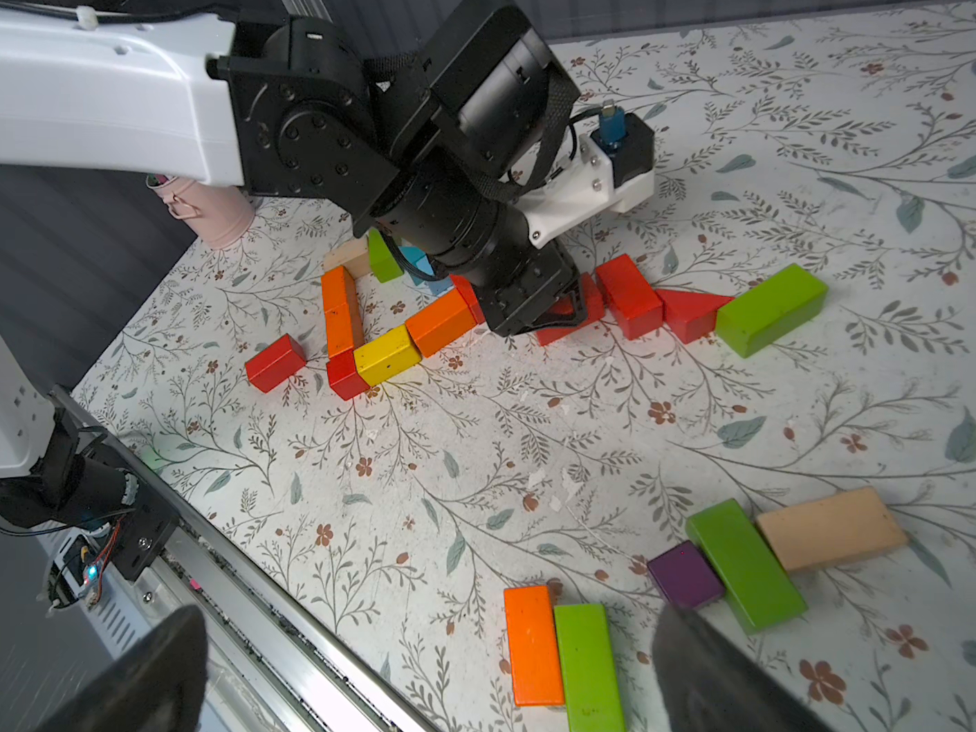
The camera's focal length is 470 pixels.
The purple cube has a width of 1.3 in.
